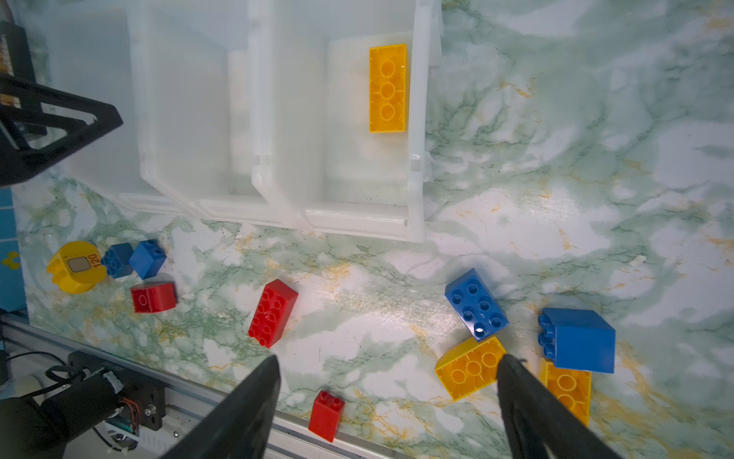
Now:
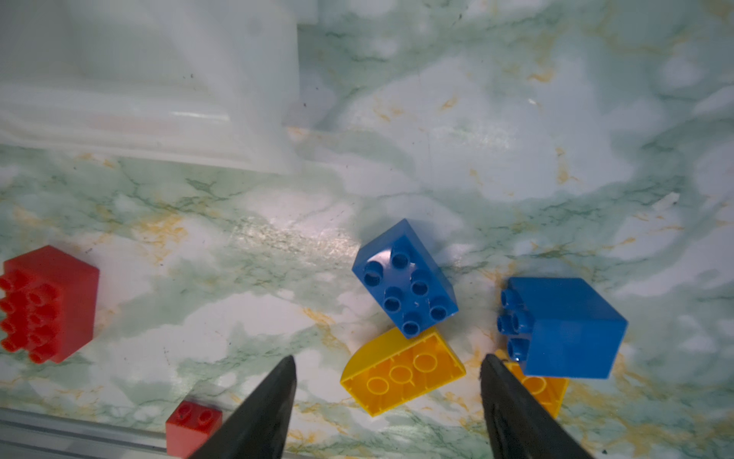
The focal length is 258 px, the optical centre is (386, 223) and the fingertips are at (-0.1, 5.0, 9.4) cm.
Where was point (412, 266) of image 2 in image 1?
[479, 292]
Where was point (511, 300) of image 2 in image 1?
[543, 320]
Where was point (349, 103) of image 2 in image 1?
[443, 209]
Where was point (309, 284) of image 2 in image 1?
[415, 307]
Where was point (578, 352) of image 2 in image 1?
[588, 351]
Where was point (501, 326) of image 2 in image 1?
[540, 340]
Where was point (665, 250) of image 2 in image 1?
[648, 292]
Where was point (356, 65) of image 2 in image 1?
[448, 192]
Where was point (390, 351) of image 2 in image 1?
[466, 350]
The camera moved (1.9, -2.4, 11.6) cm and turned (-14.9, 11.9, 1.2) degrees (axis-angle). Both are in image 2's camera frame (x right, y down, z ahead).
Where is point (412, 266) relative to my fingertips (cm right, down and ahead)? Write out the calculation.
In image 1: (479, 292)
Lens distortion: small, but non-square pixels can throw off triangulation
Estimated depth ≈ 12.1 cm
Right of the camera = (x − centre x) × depth / focal length = (412 − 386) × 12.1 / 258 = 1.2 cm
Down from the camera = (y − centre y) × depth / focal length = (266 − 223) × 12.1 / 258 = 2.0 cm
Offset = (right, down, depth) − fingertips = (1.2, 2.0, 12.1) − (-0.1, 5.0, 9.4) = (1.3, -3.0, 2.7) cm
Between the fingers? no
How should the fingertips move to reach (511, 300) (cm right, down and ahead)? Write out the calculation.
In image 1: (543, 320)
Lens distortion: small
Without the rotation = (543, 320) rotated by (14.9, -11.9, -1.2) degrees = (472, 241)
Shift in y = 241 − 300 = -59 px
Pixels from centre = 241 − 223 = 18 px
Depth = (focal length × move down − pixels from centre × move ahead) / shift = (258 × (-2.4) − 18 × 11.6) / (-59) = (-619.2 − 208.8) / (-59) = -828 / (-59) = 14.0 cm
Right of the camera ≈ 6.7 cm
Down from the camera ≈ 3.9 cm
Offset = (right, down, depth) − fingertips = (6.7, 3.9, 14.0) − (-0.1, 5.0, 9.4) = (6.8, -1.1, 4.6) cm
Between the fingers? no
